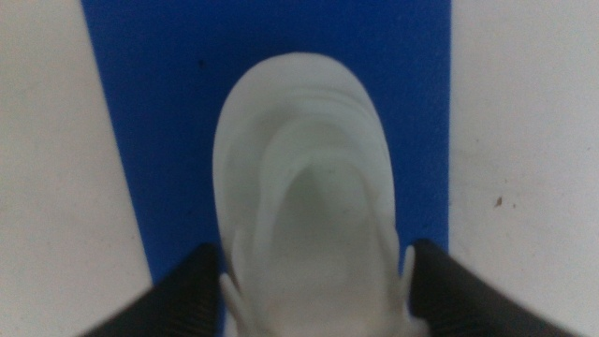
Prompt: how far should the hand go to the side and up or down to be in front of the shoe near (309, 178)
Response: Left 2 mm and up 24 mm

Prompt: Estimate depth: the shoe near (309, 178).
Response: 120 mm

